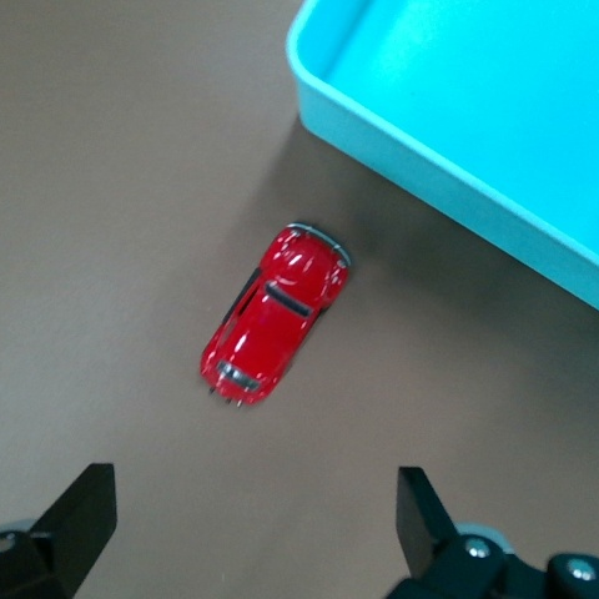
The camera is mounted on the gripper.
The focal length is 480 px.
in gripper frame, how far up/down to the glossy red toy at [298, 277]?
6.0 cm up

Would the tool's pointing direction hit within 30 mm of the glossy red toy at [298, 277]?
no

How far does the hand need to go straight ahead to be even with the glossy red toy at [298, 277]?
11.5 cm

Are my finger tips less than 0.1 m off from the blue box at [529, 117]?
no

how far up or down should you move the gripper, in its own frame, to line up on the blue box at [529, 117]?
15.5 cm up

